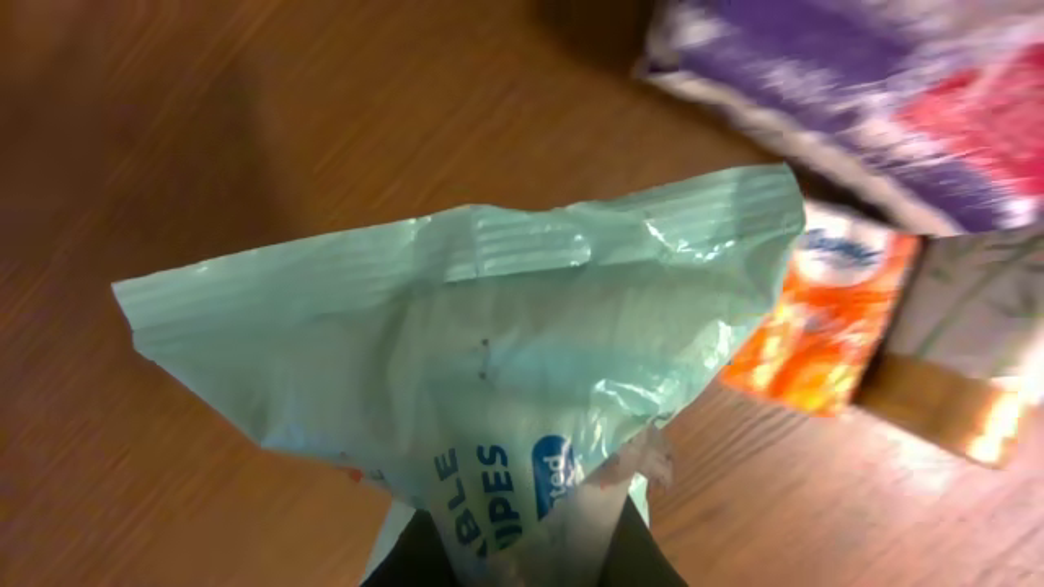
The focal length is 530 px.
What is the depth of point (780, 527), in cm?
24.0
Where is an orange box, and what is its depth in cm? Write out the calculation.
Pixel: (800, 364)
Opposite edges: (779, 400), (869, 220)
Apparent size = √((869 - 779)² + (400 - 220)²) = 201 px
Real size ≈ 7.4 cm
Depth = focal length × real size / apparent size = 530 × 7.4 / 201 = 19.5 cm
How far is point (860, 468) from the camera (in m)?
0.237
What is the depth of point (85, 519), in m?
0.224
